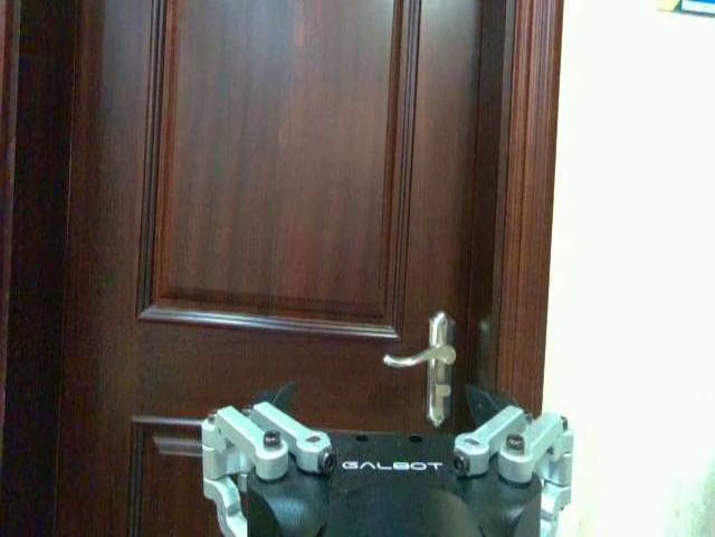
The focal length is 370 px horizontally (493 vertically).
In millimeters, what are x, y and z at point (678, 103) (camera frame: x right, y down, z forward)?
(491, -192, 566)

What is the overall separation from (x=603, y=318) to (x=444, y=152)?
0.319 m

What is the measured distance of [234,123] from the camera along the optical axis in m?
0.622

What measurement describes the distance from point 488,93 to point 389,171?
0.612ft

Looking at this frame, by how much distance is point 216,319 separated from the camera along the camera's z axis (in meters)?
0.609

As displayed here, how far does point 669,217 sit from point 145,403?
2.857 ft

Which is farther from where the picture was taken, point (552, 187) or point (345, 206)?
point (345, 206)

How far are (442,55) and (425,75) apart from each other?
41mm

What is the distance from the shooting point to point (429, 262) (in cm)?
62.8

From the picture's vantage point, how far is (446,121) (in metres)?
0.629

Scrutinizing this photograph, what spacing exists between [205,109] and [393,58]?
12.96 inches

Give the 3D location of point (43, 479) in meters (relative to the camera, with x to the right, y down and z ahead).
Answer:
(-0.510, 0.252, 0.579)

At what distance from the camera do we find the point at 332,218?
625 millimetres

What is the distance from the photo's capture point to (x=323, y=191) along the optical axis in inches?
24.62

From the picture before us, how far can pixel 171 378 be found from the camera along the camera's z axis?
1.990 feet

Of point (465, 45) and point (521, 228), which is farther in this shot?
point (465, 45)

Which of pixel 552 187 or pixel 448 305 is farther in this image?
pixel 448 305

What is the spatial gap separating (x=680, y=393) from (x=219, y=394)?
737 mm

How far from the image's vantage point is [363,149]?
2.058 ft

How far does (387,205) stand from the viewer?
0.627 meters

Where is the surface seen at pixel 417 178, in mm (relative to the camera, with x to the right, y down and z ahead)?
(94, -117, 628)
